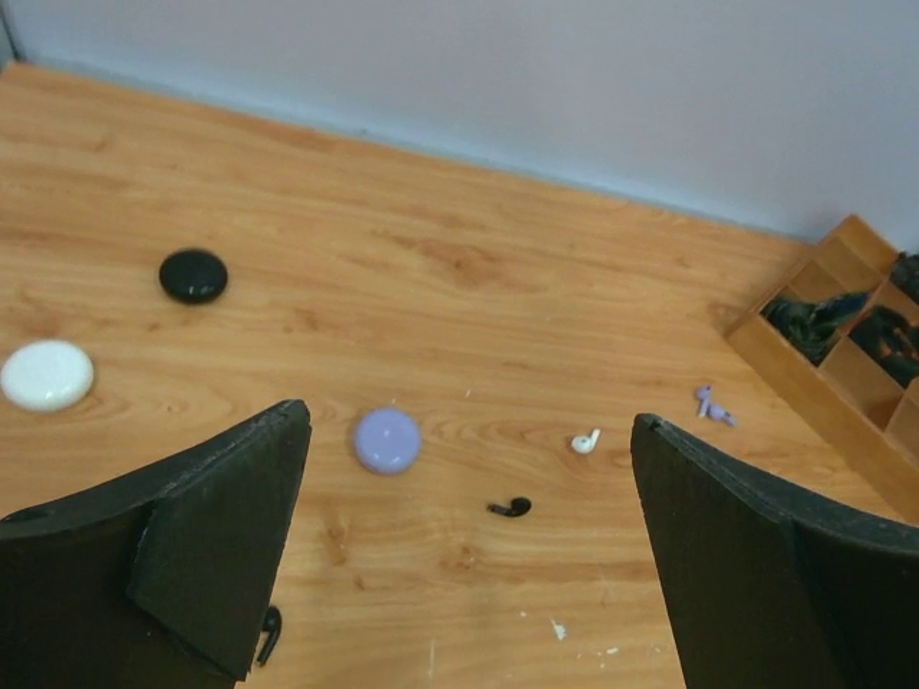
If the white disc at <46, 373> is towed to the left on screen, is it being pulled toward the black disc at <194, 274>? no
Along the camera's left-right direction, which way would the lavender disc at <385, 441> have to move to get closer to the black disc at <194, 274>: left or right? left
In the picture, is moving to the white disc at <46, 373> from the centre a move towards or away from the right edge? away from
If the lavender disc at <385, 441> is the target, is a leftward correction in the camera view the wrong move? no
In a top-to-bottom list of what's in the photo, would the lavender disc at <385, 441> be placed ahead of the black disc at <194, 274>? no
